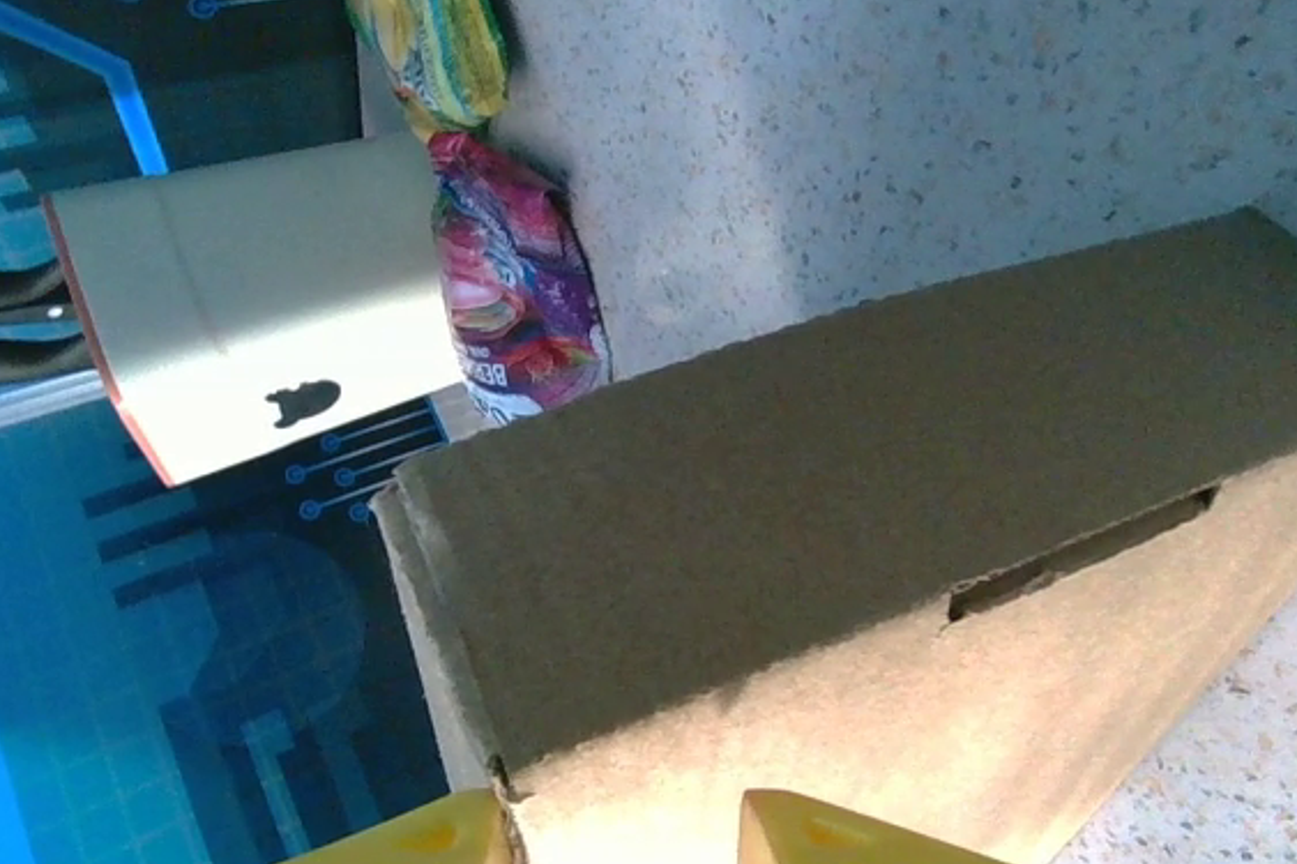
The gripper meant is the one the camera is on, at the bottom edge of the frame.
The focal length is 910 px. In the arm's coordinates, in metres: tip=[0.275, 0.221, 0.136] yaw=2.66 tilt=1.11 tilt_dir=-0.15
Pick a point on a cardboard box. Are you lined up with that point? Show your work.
Cardboard box: at (906, 561)
Where the gripper would land if lowered vertically: (719, 794)
Gap right in the picture ≈ -0.005 m (as if seen from straight overhead; perspective puts the point's pixel right of the landing spot)
Gap up in the picture ≈ 0.020 m
Picture right, in the arm's axes = (cos(yaw), sin(yaw)) = (cos(2.66), sin(2.66)) = (-0.886, 0.463)
Picture up, in the arm's axes = (-sin(yaw), cos(yaw)) = (-0.463, -0.886)
Move = gap right × picture right + gap up × picture up = -0.005 × (-0.886, 0.463) + 0.020 × (-0.463, -0.886) = (-0.005, -0.020) m
New position = tip + move = (0.275, 0.221) + (-0.005, -0.020) = (0.270, 0.201) m
Length of the move = √((-0.005)² + (-0.020)²) = 0.021 m
Lined up (within 0.02 m)? 0.021 ≥ 0.02, so no
